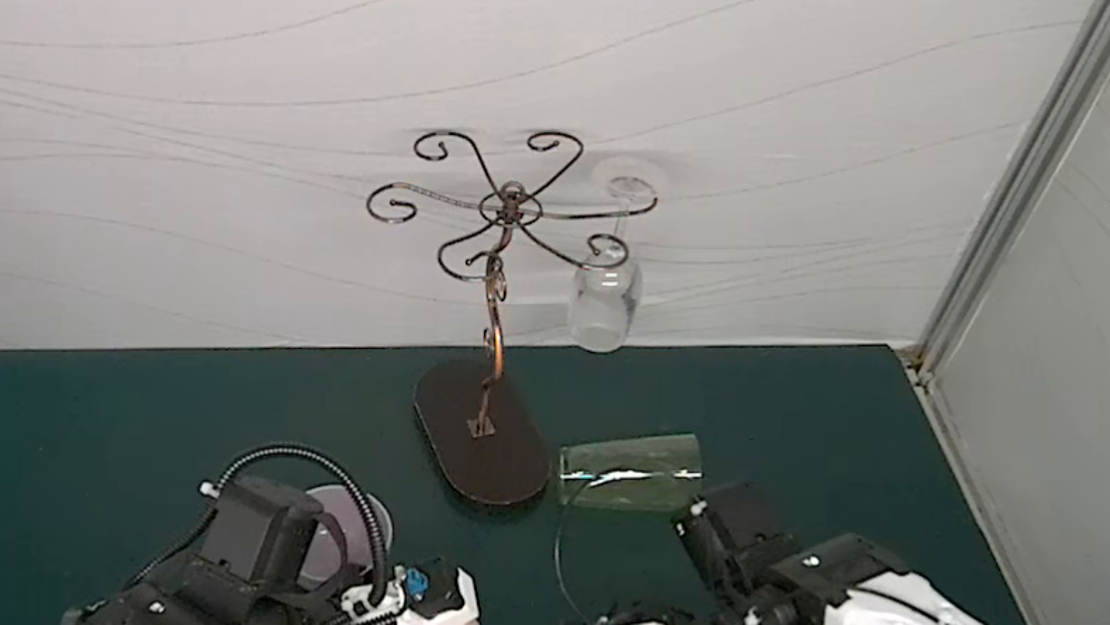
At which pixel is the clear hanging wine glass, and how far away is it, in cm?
(607, 292), 100.6 cm
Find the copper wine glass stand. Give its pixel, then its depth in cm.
(481, 420), 114.2 cm
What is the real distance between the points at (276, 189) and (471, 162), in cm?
25.7
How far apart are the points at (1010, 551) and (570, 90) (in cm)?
69.9
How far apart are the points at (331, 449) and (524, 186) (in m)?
0.384
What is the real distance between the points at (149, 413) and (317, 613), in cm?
57.1
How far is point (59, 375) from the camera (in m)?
1.226
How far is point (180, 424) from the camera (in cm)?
119.7
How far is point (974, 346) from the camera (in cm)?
121.9
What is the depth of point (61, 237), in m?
1.116
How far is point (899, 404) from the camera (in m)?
1.217
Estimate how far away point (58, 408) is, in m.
1.198
